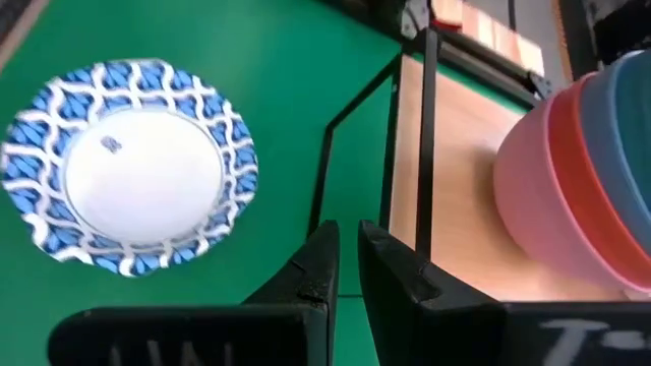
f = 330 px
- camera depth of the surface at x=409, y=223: 22.7 cm.
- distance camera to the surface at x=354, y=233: 38.0 cm.
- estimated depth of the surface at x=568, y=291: 27.8 cm.
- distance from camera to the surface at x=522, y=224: 22.9 cm.
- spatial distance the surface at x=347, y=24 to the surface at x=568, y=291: 41.2 cm.
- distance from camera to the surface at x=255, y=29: 40.7 cm.
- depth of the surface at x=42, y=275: 25.5 cm.
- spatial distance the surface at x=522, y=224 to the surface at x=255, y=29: 35.7 cm.
